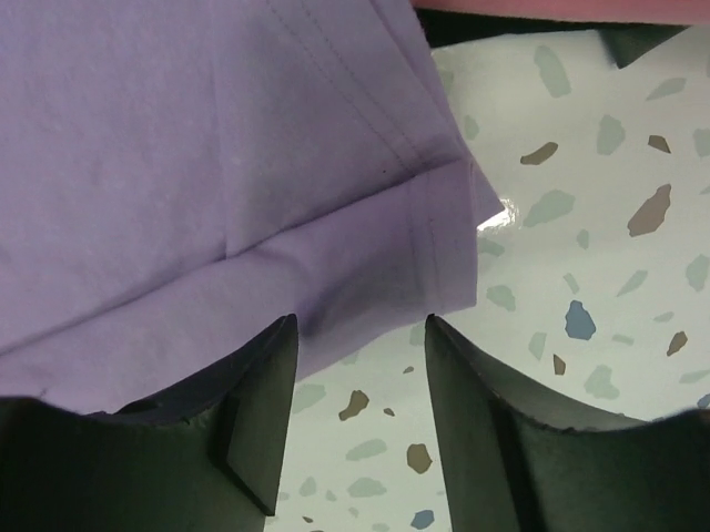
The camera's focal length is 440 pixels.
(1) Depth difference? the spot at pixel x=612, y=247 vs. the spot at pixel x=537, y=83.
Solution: 1.0 in
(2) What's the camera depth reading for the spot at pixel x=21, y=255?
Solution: 6.8 in
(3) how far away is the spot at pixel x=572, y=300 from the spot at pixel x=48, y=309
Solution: 8.8 in
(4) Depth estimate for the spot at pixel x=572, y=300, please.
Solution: 7.4 in
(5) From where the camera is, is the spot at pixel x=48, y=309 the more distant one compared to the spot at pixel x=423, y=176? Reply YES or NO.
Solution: YES
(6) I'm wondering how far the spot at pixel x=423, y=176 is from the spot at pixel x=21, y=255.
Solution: 6.3 in
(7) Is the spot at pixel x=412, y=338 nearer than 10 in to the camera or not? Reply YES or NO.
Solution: YES
